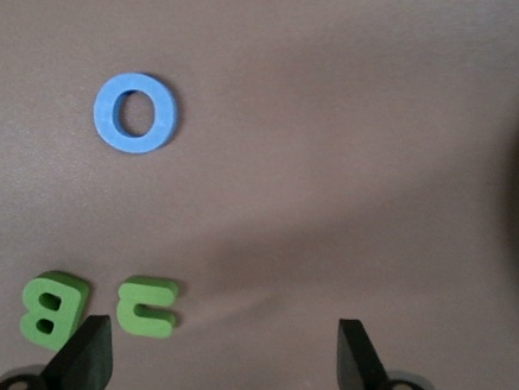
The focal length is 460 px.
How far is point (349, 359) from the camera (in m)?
0.132
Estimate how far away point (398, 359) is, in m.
0.204
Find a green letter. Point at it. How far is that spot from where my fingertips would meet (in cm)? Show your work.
Where the fingertips would meet: at (224, 347), depth ≈ 16.4 cm
Green letter: at (55, 295), depth ≈ 20.5 cm
Forward = object depth − fingertip depth = 20.5 − 16.4 = 4.1 cm
Right of the fingertips ≈ -7.8 cm
Down from the fingertips ≈ -0.7 cm
Total distance = √(forward² + right² + down²) = √(4.1² + (-7.8)² + (-0.7)²) = 8.8 cm
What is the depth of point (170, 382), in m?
0.210
